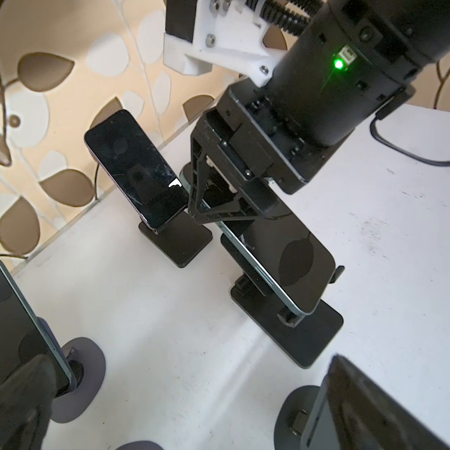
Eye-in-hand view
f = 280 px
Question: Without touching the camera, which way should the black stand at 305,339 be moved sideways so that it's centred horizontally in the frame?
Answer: Left.

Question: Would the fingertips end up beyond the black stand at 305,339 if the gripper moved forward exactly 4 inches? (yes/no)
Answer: No.

